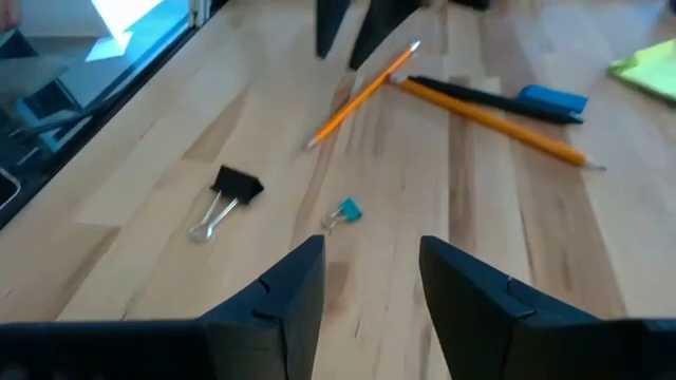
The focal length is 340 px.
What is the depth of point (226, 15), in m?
0.469
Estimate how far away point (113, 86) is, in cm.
36.7
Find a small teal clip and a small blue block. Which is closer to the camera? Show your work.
Small teal clip: at (345, 214), depth ≈ 22.7 cm
Small blue block: at (568, 101), depth ≈ 27.3 cm
Compare the depths: 22.7 < 27.3
Closer to the camera: small teal clip
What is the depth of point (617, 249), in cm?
19.4
